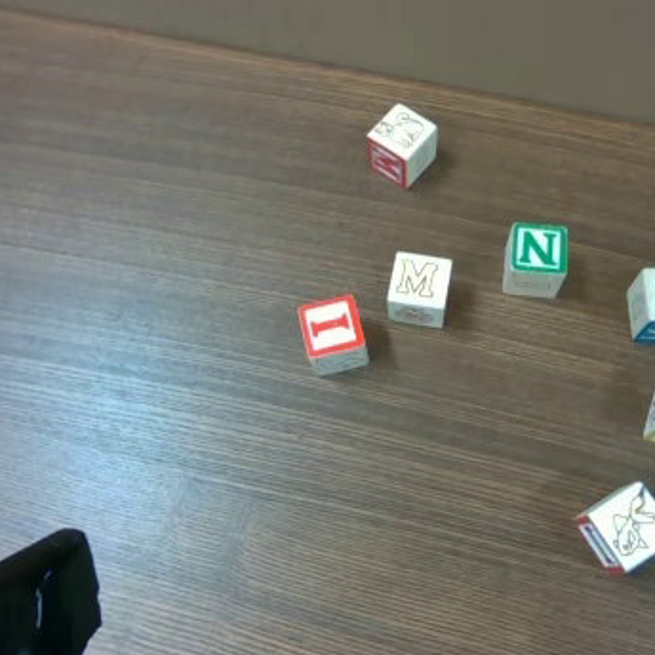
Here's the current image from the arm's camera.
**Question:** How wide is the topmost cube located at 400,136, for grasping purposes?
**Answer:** It's about 3.7 cm across.

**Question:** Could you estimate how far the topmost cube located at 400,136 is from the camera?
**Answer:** Looks like 36.1 cm.

